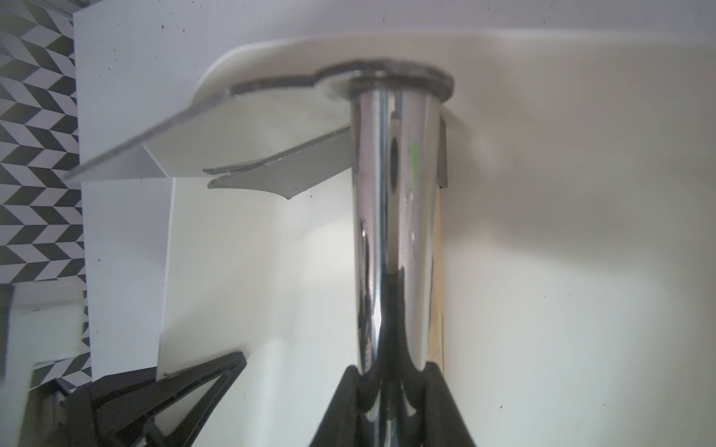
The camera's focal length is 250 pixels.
| range to the spot at x=187, y=393 | 166 millimeters |
| farther one between the spot at x=339, y=302 and the spot at x=116, y=67 | the spot at x=116, y=67 |
| the spot at x=466, y=310 z distance from camera | 153 millimeters |
| dist the spot at x=322, y=261 to the spot at x=339, y=302 | 30 millimeters |
| depth to the spot at x=135, y=25 | 288 millimeters |
| depth reading for the spot at x=322, y=261 | 184 millimeters |
| the spot at x=110, y=293 distance to camera | 332 millimeters |
| the spot at x=135, y=25 → the spot at x=187, y=393 length | 372 millimeters |
